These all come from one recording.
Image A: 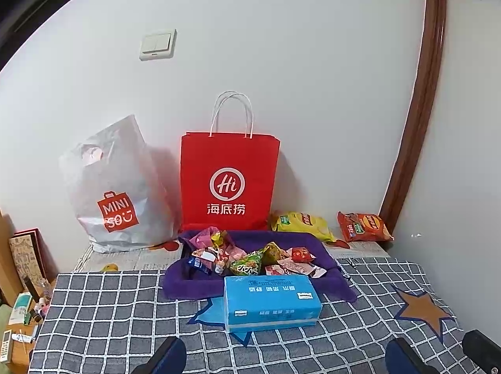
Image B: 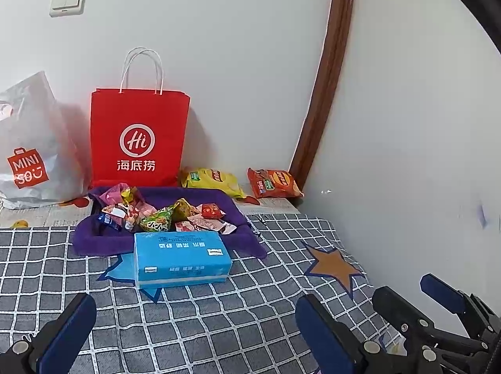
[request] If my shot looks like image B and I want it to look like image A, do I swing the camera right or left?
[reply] left
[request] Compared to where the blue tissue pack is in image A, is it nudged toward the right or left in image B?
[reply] left
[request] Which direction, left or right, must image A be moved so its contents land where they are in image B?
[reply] left
